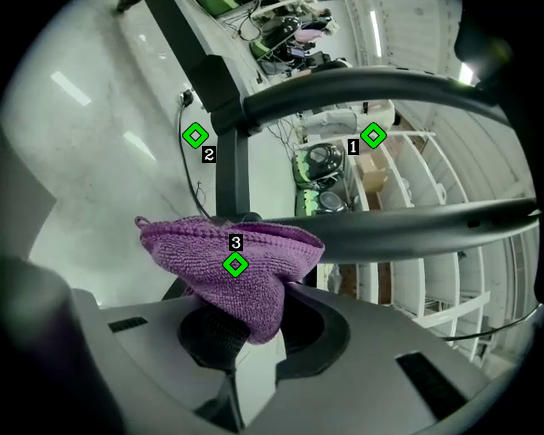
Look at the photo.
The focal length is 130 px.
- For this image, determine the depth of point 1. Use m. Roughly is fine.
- 1.16m
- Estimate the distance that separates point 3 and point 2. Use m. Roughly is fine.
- 0.29m
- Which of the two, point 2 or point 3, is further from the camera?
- point 2
